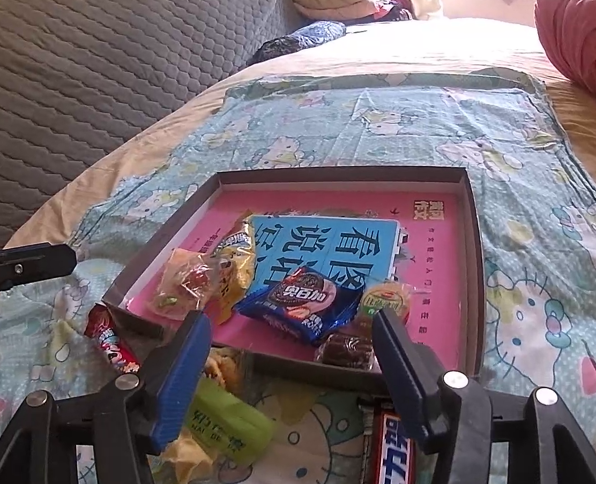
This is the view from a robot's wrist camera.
Q1. is the point at column 224, row 1 behind the point at column 205, row 475 depth-wise
A1. yes

Q2. is the point at column 124, row 329 behind the point at column 260, row 428 depth-wise
A2. yes

Q3. is the point at column 521, row 269 behind the point at column 183, row 254 depth-wise
A3. no

Q4. the depth at the point at column 76, row 288 (m)?
A4. 0.304 m

